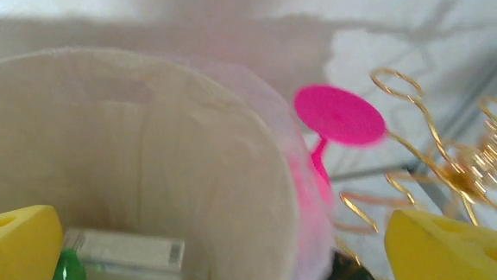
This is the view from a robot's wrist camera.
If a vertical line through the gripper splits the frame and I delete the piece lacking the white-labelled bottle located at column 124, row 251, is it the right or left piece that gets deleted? right
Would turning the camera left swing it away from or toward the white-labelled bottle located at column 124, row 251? toward
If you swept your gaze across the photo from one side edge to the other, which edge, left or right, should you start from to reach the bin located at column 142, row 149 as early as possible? left
